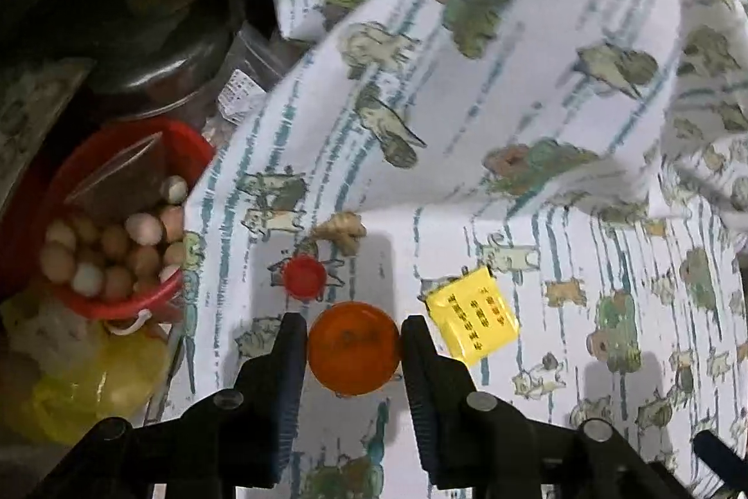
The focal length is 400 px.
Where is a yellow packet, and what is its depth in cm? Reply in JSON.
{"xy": [473, 321], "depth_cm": 26.4}
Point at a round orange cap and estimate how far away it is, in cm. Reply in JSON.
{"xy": [353, 347], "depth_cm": 12.0}
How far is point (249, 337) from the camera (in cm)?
25.1
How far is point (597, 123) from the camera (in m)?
0.178
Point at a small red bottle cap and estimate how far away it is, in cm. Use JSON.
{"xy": [304, 276], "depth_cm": 26.9}
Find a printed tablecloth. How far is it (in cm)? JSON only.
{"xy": [576, 154], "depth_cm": 20.1}
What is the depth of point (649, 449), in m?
0.225
